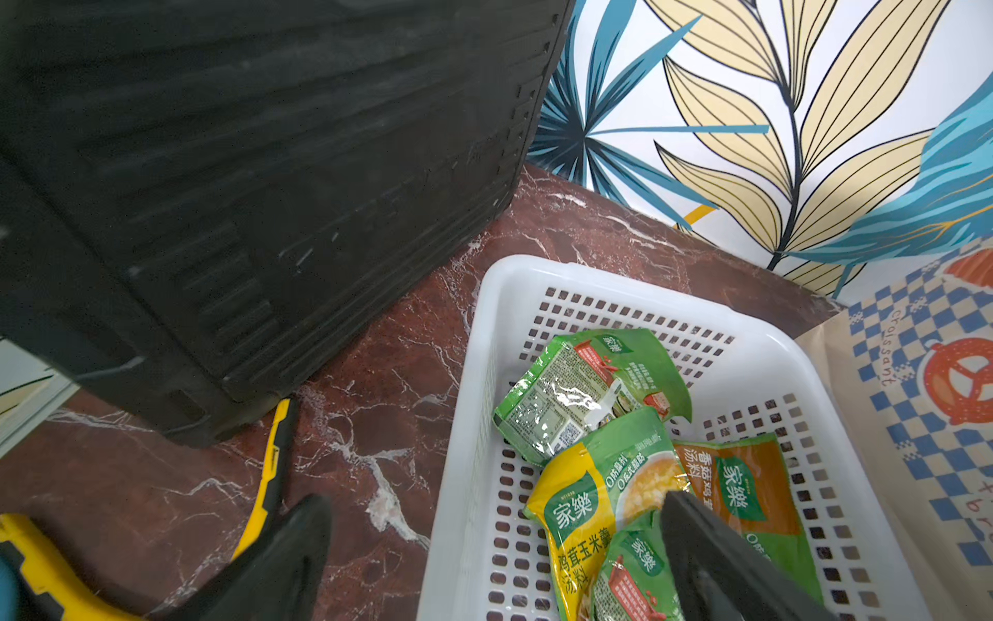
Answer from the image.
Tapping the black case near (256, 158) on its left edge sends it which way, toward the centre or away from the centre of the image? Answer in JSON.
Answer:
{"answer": "toward the centre"}
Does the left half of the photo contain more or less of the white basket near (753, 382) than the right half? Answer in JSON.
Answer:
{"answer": "less"}
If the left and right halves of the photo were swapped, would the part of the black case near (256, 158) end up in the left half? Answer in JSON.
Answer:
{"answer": "no"}
